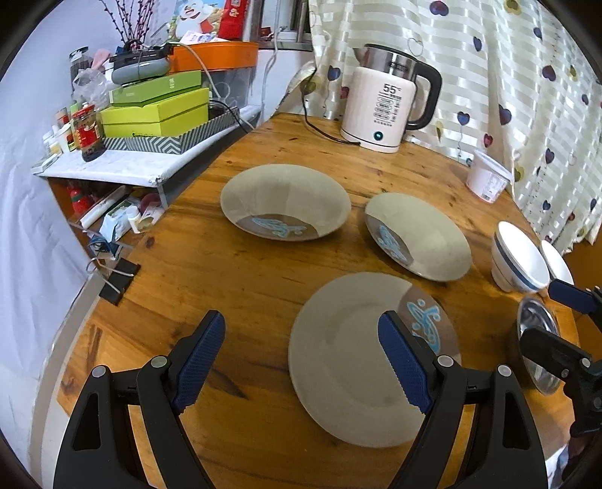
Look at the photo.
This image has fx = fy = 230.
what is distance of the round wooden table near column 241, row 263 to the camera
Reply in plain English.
The z-distance from the camera to the round wooden table near column 241, row 263 is 8.4in.
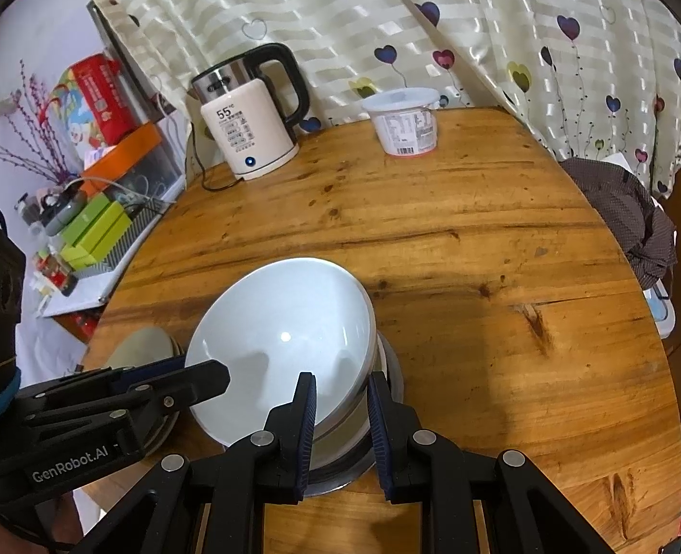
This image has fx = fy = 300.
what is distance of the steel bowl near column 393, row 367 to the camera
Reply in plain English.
The z-distance from the camera to the steel bowl near column 393, row 367 is 6.5in.
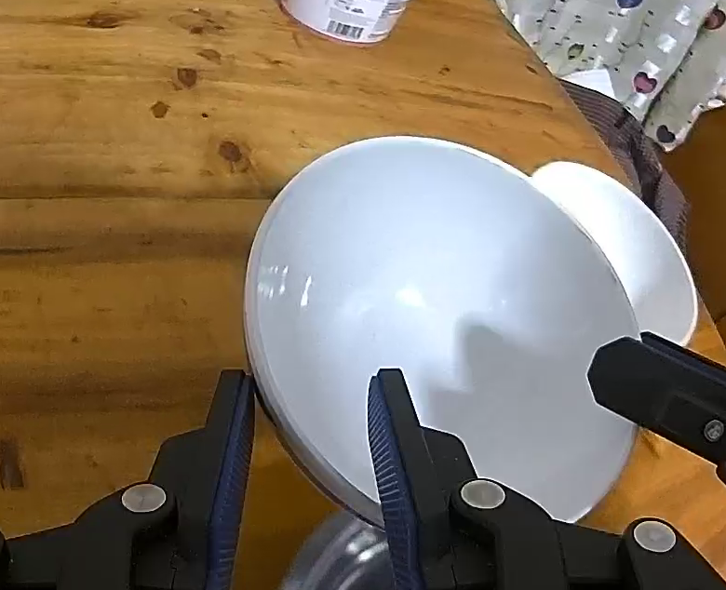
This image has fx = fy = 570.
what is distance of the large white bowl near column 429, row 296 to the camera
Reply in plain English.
The z-distance from the camera to the large white bowl near column 429, row 296 is 6.9in.
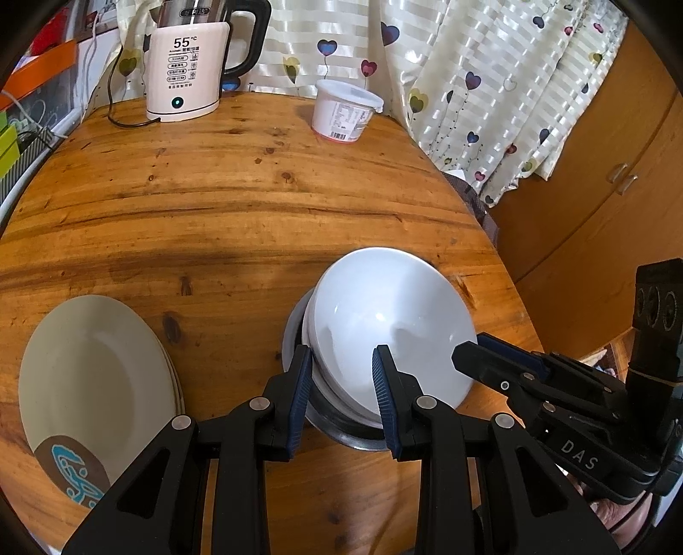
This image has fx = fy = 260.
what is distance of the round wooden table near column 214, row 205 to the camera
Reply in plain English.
The z-distance from the camera to the round wooden table near column 214, row 205 is 9.6in.
